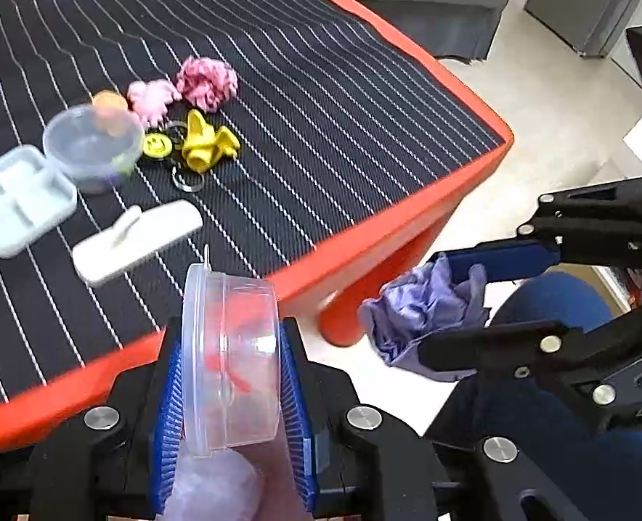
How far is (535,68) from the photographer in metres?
2.081

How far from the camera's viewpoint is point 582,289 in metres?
0.327

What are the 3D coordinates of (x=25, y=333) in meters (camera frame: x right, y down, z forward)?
(-0.134, 0.037, 0.172)

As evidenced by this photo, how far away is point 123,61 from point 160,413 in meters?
0.304

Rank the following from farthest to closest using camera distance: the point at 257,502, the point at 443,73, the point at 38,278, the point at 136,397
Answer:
1. the point at 257,502
2. the point at 443,73
3. the point at 38,278
4. the point at 136,397

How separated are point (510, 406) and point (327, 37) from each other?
0.384 metres

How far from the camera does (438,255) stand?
188mm

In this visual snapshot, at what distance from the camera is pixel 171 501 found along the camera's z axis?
514mm

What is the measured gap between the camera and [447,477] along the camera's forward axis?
0.241ft

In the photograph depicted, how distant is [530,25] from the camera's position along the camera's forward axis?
2.704 m

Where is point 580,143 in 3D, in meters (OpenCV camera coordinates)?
(1.196, -0.483, 1.722)

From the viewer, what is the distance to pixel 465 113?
1.398 feet

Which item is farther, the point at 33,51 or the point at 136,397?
the point at 33,51

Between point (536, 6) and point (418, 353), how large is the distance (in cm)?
373.4

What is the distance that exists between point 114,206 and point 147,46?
0.169m

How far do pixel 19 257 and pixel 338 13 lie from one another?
445 mm

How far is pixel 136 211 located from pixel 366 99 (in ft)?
0.802

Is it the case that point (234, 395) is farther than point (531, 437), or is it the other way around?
point (531, 437)

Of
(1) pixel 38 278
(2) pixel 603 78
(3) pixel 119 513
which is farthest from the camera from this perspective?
(2) pixel 603 78

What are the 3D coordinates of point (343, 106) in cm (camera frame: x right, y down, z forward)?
(2.2, -12.7, 35.8)

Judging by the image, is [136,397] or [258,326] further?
[258,326]

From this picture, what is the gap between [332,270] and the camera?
0.845 feet

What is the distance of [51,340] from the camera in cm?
17.6
